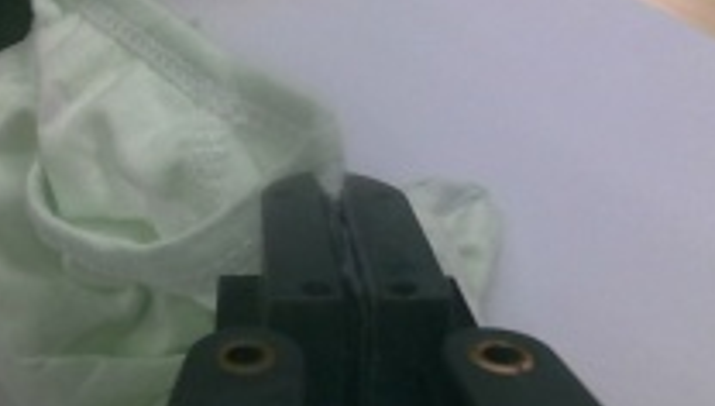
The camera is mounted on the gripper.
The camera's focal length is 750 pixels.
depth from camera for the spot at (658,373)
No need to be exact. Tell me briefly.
0.22 metres from the camera.
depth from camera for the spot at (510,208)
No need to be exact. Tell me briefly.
0.27 metres from the camera.
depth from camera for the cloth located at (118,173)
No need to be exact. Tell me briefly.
0.13 metres from the camera.
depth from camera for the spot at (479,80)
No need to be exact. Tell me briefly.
0.32 metres from the camera.
